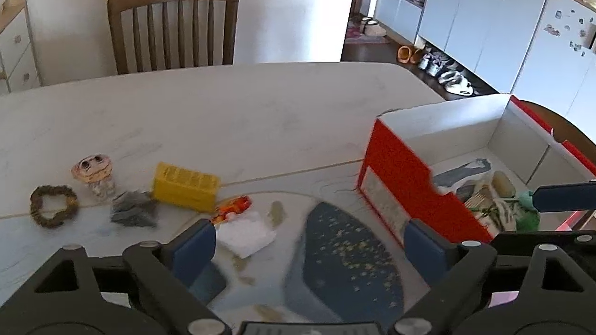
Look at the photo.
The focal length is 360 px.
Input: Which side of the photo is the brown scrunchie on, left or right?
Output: left
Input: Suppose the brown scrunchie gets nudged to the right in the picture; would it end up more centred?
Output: yes
